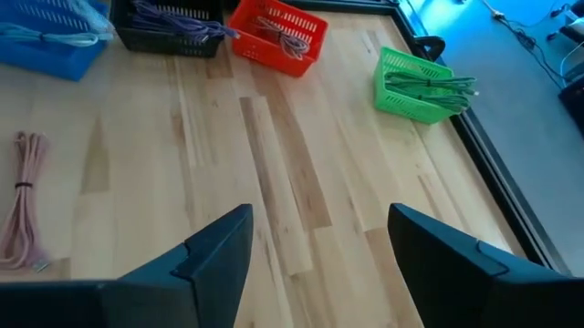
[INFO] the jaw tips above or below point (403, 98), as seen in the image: below
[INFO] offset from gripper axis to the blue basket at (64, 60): left: 31.1 cm, up: 4.9 cm
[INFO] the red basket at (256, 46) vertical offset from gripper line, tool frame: up: 6.7 cm
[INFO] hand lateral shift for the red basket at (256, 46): left: 7.8 cm
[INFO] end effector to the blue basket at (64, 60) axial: 30.0 cm
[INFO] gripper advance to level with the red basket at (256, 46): 42.0 cm
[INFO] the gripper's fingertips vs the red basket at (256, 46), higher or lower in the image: lower
